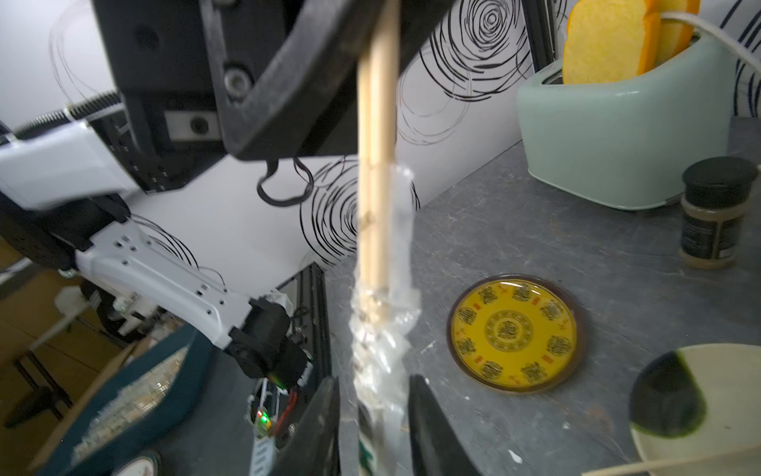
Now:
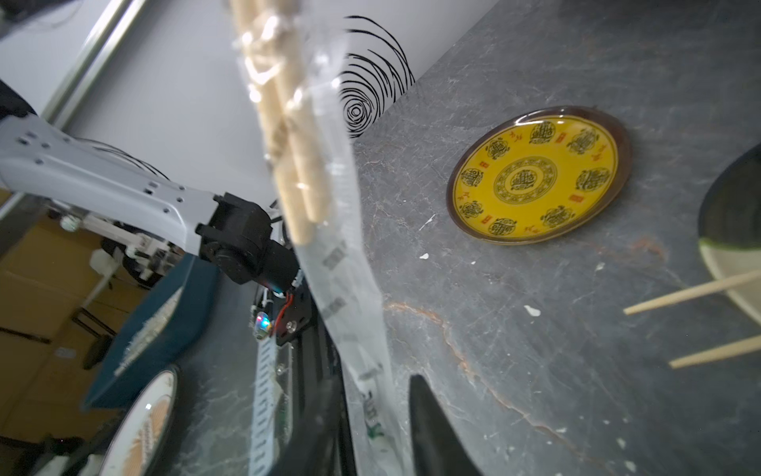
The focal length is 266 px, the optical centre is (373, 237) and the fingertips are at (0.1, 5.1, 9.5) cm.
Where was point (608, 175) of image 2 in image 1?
[570, 346]
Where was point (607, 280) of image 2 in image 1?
[571, 439]
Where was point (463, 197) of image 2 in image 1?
[459, 332]
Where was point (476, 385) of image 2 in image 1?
out of view
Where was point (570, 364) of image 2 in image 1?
out of view
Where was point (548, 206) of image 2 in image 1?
[526, 360]
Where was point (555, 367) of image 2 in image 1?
out of view
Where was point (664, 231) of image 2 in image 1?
[609, 404]
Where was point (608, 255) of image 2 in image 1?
[571, 417]
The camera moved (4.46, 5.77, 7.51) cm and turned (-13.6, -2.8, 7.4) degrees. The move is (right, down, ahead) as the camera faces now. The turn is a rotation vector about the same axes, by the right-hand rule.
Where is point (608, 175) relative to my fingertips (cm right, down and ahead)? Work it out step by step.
Match in image 1: (570, 346)
Lens distortion: small, but non-square pixels can throw off triangulation
Depth by eye: about 21.1 cm
Right of the camera: about 18.7 cm
Down from the camera: about -4.6 cm
Offset = (right, down, depth) - fingertips = (18.7, -4.6, 21.1) - (0.1, 5.1, 9.5) = (18.6, -9.7, 11.6) cm
Is that point where the fingertips would close? no
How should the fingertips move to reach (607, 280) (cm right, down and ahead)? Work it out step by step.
Match in image 1: (571, 439)
Lens distortion: small, but non-square pixels can throw off triangulation
Depth by eye: about 18.5 cm
Right of the camera: about 16.3 cm
Down from the camera: about 2.8 cm
Offset = (right, down, depth) - fingertips = (16.3, 2.8, 18.5) - (0.1, 5.1, 9.5) = (16.2, -2.3, 9.0) cm
Is that point where the fingertips would close? no
